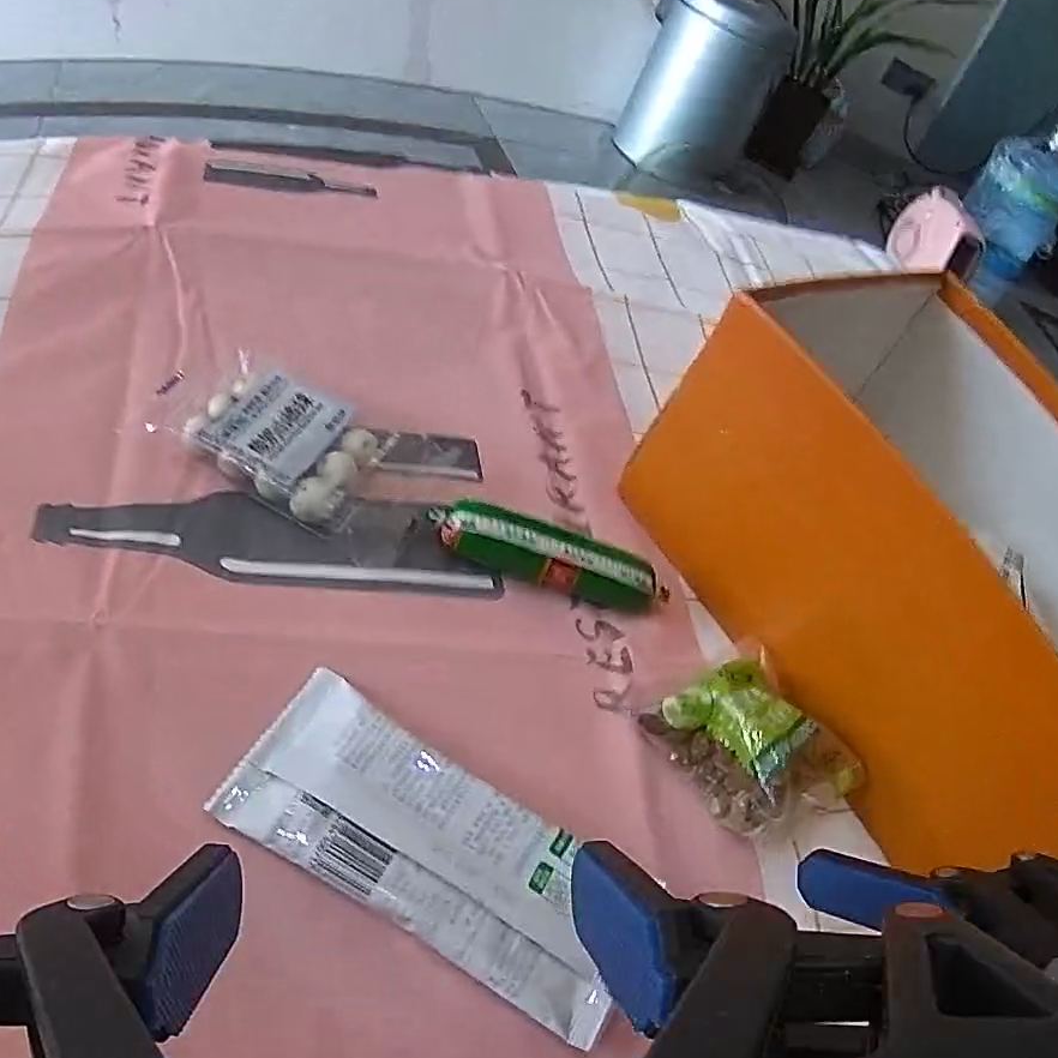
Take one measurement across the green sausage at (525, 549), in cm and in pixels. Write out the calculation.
Real size ≈ 9.3 cm
Opposite edges: (432, 518), (663, 595)
Size in pixels = √((663 - 432)² + (595 - 518)²) = 243 px
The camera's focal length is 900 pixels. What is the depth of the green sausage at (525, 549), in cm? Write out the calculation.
Depth = focal length × real size / size in pixels = 900 × 9.3 / 243 = 34.4 cm
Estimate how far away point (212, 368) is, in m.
0.363
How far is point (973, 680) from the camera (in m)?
0.260
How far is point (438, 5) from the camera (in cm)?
134.5
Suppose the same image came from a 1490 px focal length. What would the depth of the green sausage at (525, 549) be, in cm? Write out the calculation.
Depth = focal length × real size / size in pixels = 1490 × 9.3 / 243 = 57.0 cm
